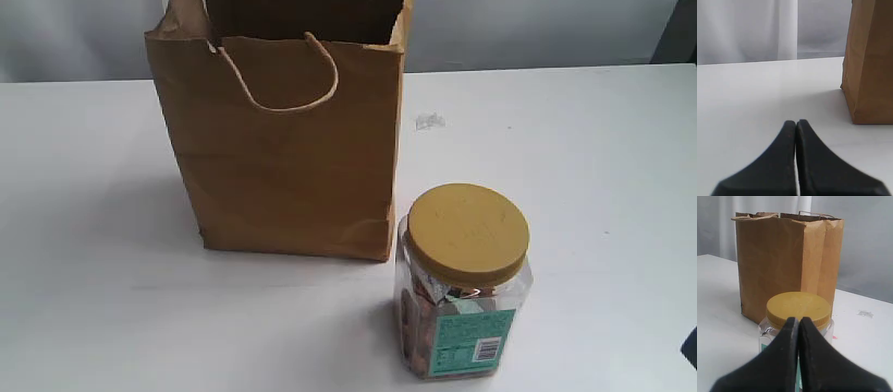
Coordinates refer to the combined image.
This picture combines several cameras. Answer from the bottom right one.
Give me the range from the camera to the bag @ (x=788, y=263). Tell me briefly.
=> About 39 centimetres.
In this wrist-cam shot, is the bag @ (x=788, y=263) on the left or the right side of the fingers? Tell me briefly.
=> Easy: left.
